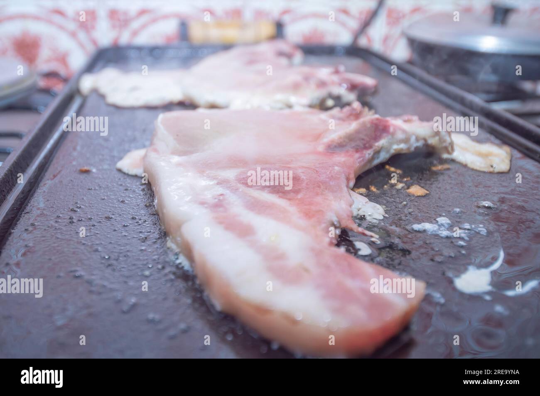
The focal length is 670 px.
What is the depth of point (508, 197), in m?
0.426
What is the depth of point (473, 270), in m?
0.359
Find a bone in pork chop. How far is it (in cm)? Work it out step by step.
Pixel: (283, 219)
Edge pixels: (183, 111), (389, 338)
Size in the image = √((389 - 183)² + (338 - 111)²) = 307 px
True size ≈ 17.0 cm
Depth = focal length · true size / size in the image = 670 · 17.0 / 307 = 37.1 cm
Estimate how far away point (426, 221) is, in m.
0.399
